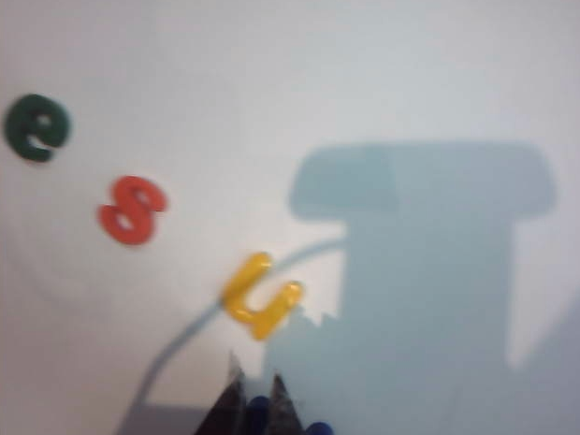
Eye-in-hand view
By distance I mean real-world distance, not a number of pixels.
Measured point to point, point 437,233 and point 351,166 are 3.7 cm apart.
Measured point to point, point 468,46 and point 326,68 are 4.8 cm apart.
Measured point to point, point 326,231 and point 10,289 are 12.3 cm apart.
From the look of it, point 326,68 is 15.1 cm from the camera.
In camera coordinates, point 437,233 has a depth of 14.3 cm.
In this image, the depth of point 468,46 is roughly 14.4 cm.
